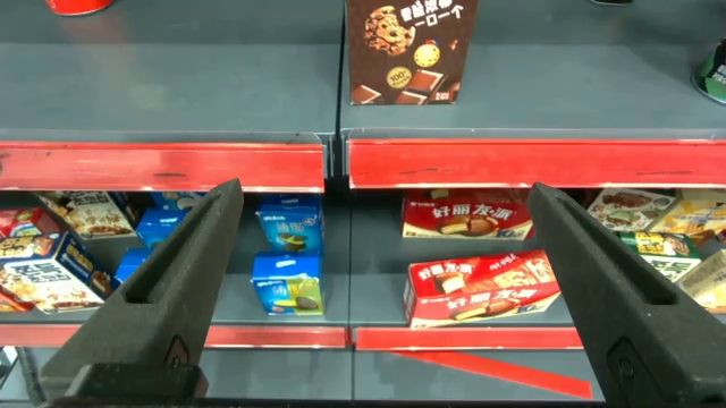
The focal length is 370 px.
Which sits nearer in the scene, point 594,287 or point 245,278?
point 594,287

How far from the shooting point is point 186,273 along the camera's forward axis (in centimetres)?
8.3

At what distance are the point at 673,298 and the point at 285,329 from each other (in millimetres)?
619

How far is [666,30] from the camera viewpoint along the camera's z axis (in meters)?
0.418

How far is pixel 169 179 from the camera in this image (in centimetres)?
32.6

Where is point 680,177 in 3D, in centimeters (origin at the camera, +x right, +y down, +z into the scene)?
(28.4, -2.4, 32.5)

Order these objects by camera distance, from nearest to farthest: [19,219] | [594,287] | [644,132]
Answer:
[594,287] < [644,132] < [19,219]

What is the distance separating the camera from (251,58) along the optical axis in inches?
15.35

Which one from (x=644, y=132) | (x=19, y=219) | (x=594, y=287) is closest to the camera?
(x=594, y=287)

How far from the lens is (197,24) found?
427mm

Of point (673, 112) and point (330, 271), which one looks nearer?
point (673, 112)

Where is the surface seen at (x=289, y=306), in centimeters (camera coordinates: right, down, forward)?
(-11.8, 17.1, 61.7)

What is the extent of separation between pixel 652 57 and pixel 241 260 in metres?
0.671

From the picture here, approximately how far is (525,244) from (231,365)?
2.322 feet

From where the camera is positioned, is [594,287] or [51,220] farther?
[51,220]

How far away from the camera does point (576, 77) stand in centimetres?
36.7

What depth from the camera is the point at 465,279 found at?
22.65 inches

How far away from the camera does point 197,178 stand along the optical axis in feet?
1.077

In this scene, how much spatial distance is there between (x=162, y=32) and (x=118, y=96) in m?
0.119

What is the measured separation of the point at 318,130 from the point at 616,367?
0.930 ft

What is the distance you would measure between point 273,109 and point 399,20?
5.32 inches

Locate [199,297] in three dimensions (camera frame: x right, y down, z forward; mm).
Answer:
(-39, 23, 89)

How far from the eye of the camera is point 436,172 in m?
0.333
